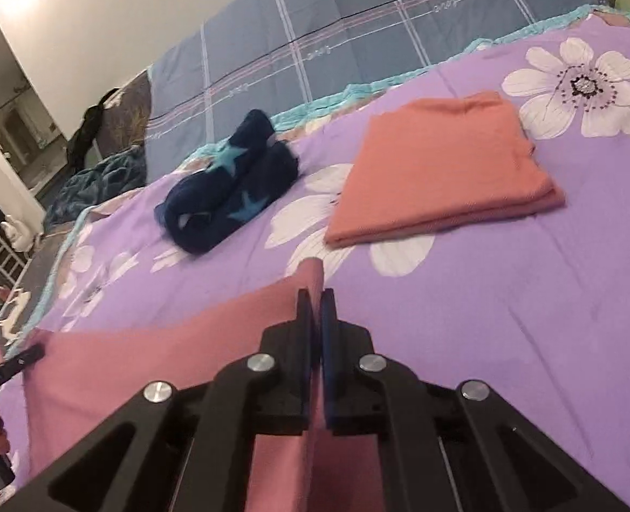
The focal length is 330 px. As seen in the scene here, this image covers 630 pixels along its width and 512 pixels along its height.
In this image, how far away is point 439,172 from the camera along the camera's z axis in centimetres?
26.3

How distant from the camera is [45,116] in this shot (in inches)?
108.73

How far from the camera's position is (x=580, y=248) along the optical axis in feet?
0.50

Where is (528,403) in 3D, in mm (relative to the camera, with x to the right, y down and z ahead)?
(99, 73, 122)

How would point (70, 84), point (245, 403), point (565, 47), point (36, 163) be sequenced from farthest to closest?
point (36, 163), point (70, 84), point (565, 47), point (245, 403)

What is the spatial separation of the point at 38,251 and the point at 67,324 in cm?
57.8

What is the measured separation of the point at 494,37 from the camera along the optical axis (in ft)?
1.88

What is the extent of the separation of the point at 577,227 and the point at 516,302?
0.232 ft

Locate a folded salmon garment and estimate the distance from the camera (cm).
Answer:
(443, 168), 26.5 cm

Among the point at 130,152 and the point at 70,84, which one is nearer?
the point at 130,152

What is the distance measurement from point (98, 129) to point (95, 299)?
1.09 meters

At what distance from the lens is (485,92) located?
1.182 ft

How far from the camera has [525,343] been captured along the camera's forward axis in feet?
0.47

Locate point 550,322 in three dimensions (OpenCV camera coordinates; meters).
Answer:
(0.123, 0.039, 0.140)

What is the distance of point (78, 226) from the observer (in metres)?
0.78

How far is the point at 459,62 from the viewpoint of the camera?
17.52 inches

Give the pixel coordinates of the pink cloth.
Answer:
(120, 370)

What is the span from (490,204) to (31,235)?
358.3cm

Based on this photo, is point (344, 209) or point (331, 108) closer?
point (344, 209)
